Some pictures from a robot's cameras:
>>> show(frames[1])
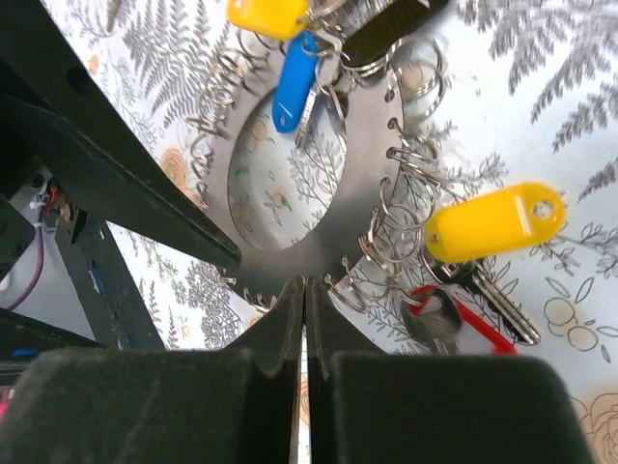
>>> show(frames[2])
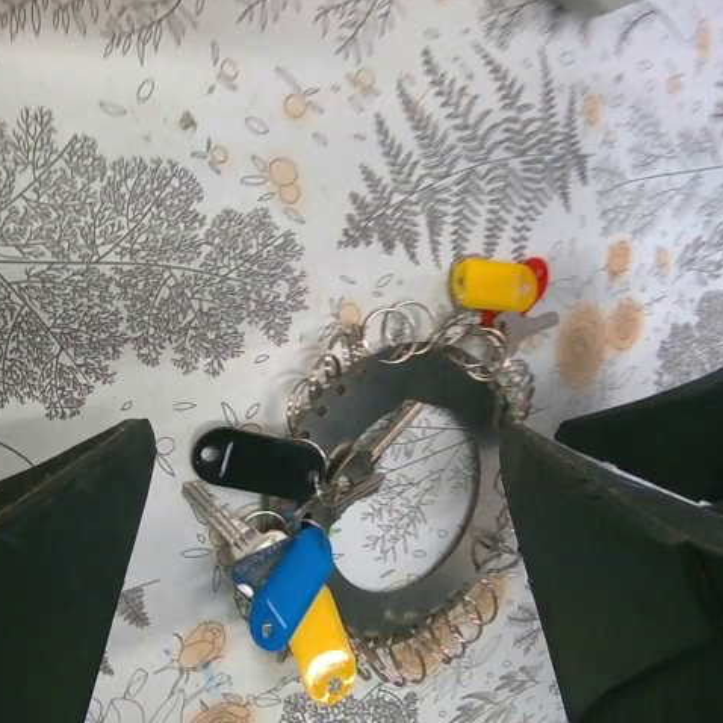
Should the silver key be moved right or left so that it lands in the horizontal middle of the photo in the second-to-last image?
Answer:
left
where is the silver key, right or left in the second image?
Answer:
left
